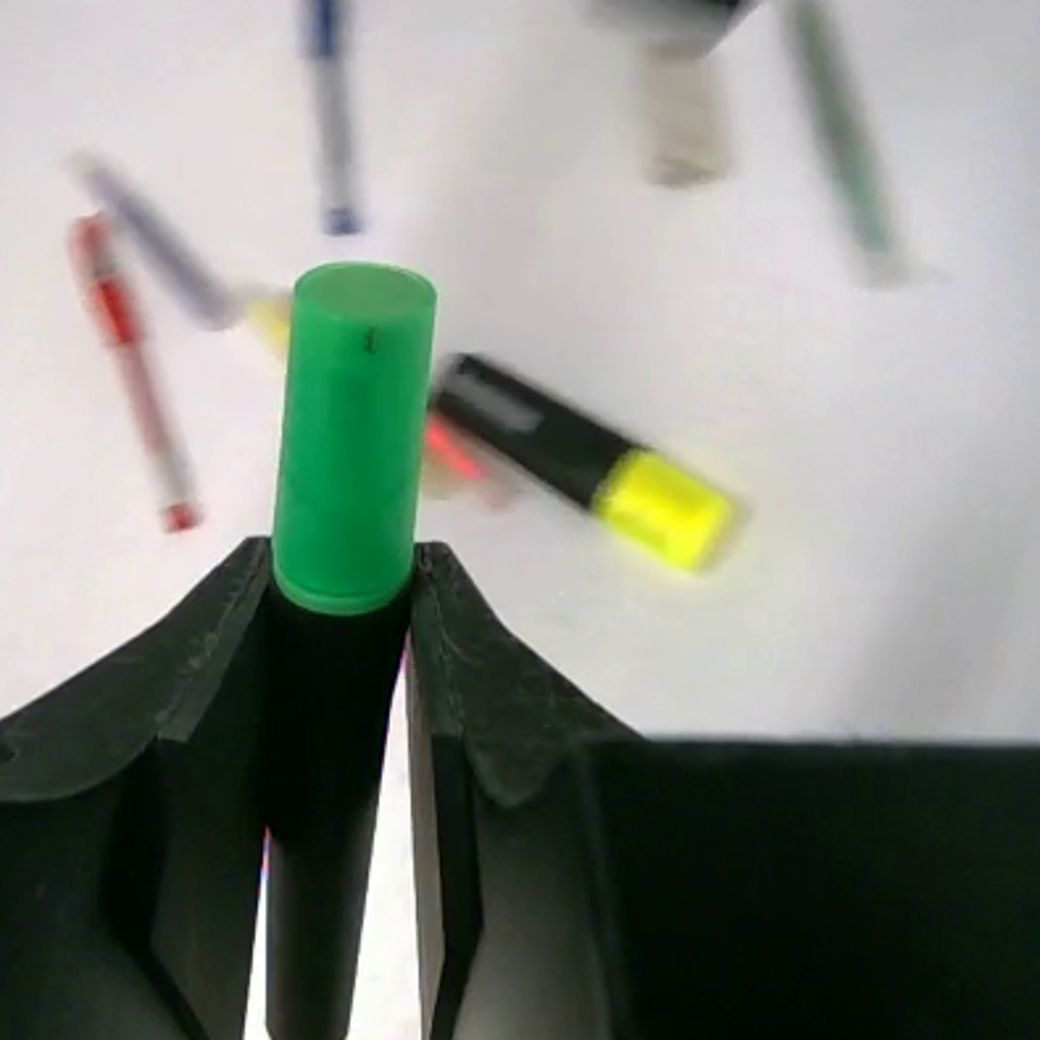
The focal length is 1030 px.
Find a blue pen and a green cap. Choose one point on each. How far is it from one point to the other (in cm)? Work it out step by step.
Blue pen: at (327, 82), depth ≈ 41.8 cm
Green cap: at (351, 427), depth ≈ 10.9 cm
Difference in the image plane ≈ 14.6 cm
Depth difference = 41.8 - 10.9 = 30.9 cm
Straight-line distance = sqrt(difference in the image plane^2 + depth difference^2) = sqrt(14.6^2 + 30.9^2) = 34.2 cm
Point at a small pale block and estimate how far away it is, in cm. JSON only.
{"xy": [683, 111], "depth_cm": 35.6}
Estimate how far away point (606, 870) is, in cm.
3.1
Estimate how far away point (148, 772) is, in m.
0.07
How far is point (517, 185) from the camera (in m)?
0.37
